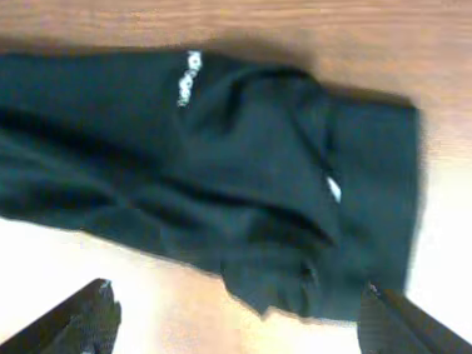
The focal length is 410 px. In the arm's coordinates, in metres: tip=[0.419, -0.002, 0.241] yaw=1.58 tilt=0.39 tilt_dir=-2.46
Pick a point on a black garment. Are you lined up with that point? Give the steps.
Black garment: pixel (63, 141)
Going straight down, the gripper lands at: (307, 167)
Error right in the image ~ -0.222 m
Error up in the image ~ 0.008 m
Image right, in the arm's axes = (cos(yaw), sin(yaw)) = (cos(1.58), sin(1.58)) = (-0.009, 1.000)
Image up, in the arm's axes = (-sin(yaw), cos(yaw)) = (-1.000, -0.009)
Move = error right * image right + error up * image up = -0.222 * (-0.009, 1.000) + 0.008 * (-1.000, -0.009) = (-0.006, -0.222) m
New position = tip + move = (0.419, -0.002) + (-0.006, -0.222) = (0.413, -0.224) m
Distance to move = sqrt((-0.006)**2 + (-0.222)**2) = 0.222 m
Lined up (within 0.02 m)? 0.222 >= 0.02, so no
